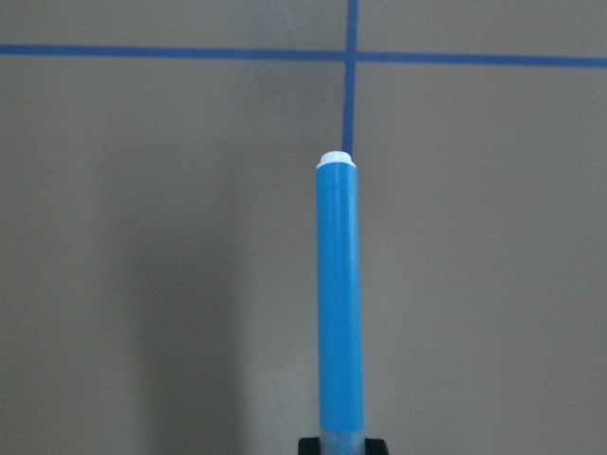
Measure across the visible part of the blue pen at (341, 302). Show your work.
Real size ≈ 1.5 cm
Edge pixels: (319, 303), (360, 302)
Size in pixels = √((360 - 319)² + (303 - 302)²) = 41 px
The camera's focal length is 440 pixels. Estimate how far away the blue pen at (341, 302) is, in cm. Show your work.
Depth = focal length × real size / size in pixels = 440 × 1.5 / 41 = 16.1 cm
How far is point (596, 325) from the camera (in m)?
0.403
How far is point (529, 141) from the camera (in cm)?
40.6
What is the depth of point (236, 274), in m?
0.399
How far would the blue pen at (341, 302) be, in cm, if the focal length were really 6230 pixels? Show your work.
Depth = focal length × real size / size in pixels = 6230 × 1.5 / 41 = 227.9 cm
